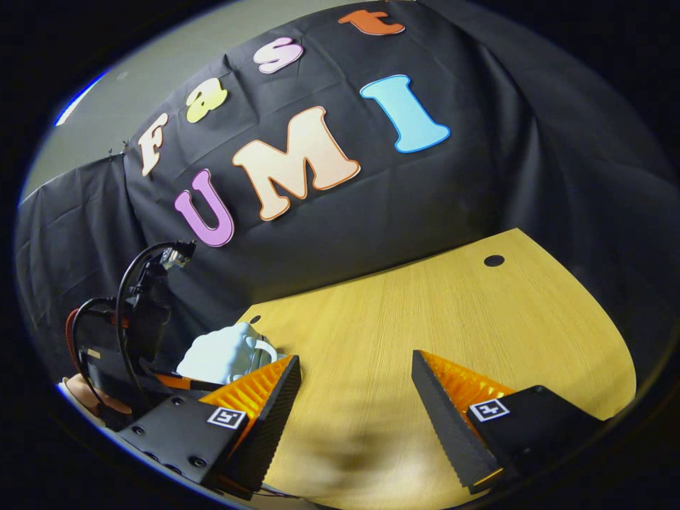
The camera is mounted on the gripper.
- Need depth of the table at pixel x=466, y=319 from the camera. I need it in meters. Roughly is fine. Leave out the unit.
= 0.39
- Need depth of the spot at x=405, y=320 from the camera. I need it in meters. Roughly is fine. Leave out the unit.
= 0.48
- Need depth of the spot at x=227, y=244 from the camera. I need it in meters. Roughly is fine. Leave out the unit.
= 0.83
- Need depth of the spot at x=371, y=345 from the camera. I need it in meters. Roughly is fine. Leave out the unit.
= 0.46
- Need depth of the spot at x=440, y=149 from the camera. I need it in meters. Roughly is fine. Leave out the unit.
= 0.54
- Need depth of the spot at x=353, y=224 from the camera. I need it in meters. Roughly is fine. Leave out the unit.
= 0.70
